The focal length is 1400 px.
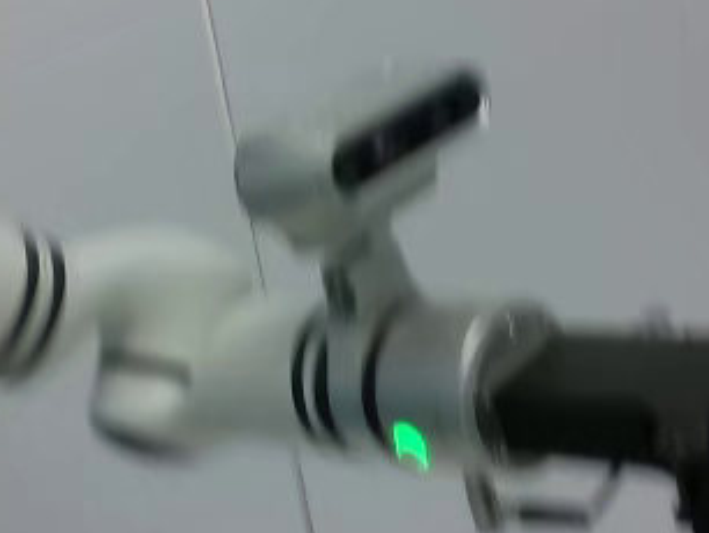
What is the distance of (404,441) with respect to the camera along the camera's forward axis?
0.490m

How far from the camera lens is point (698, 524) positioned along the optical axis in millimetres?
367

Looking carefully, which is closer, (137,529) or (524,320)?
(524,320)

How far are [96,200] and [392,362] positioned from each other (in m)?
0.379

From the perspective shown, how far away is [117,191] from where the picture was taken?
0.823 m

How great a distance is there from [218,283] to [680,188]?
1.300ft

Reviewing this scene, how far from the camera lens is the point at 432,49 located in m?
0.849

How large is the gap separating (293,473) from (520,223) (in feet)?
0.676

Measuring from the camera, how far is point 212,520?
840 mm

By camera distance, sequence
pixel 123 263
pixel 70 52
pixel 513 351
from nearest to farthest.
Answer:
1. pixel 513 351
2. pixel 123 263
3. pixel 70 52

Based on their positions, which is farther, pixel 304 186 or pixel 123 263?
pixel 123 263

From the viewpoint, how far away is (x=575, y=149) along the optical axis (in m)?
0.865

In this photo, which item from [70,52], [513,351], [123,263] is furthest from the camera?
[70,52]

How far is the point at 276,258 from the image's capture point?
0.838 meters

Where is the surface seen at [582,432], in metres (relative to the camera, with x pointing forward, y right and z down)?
(0.435, 0.070, 0.051)

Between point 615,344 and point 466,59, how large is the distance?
43.4 centimetres

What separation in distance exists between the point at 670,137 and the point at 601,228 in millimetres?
71

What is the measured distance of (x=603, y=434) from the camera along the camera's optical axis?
429mm

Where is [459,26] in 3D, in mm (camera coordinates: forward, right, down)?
(851, 64, -146)

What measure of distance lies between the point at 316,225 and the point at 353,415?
0.072 m

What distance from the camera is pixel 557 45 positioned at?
860 millimetres

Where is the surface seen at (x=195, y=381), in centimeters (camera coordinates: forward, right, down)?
(56.5, -6.4, 4.6)

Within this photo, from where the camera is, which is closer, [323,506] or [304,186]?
[304,186]
